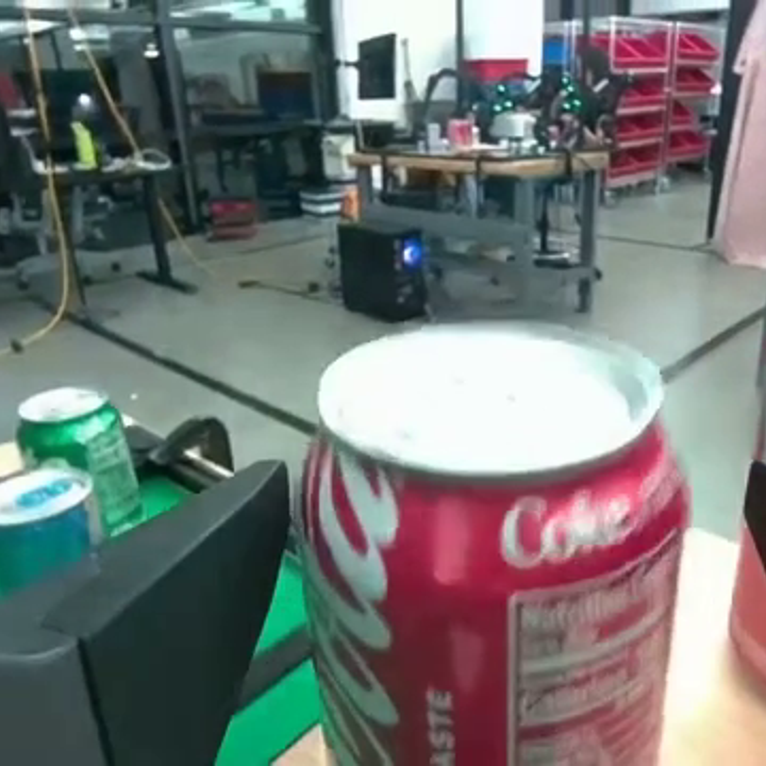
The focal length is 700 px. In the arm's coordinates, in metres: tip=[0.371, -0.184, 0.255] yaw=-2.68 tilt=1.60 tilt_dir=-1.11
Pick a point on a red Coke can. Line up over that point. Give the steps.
Red Coke can: at (494, 556)
Spot straight below the gripper: (534, 495)
Gap right in the image ≈ -0.007 m
Gap up in the image ≈ -0.021 m
Image right, in the arm's axes = (cos(yaw), sin(yaw)) = (cos(-2.68), sin(-2.68)) = (-0.895, -0.445)
Image up, in the arm's axes = (-sin(yaw), cos(yaw)) = (0.445, -0.895)
Move = gap right × image right + gap up × image up = -0.007 × (-0.895, -0.445) + (-0.021) × (0.445, -0.895) = (-0.003, 0.022) m
Goal = tip + move = (0.371, -0.184) + (-0.003, 0.022) = (0.368, -0.162) m
Distance to move = √((-0.003)² + 0.022²) = 0.022 m
Lined up before moving (within 0.02 m)? 0.022 ≥ 0.02, so no
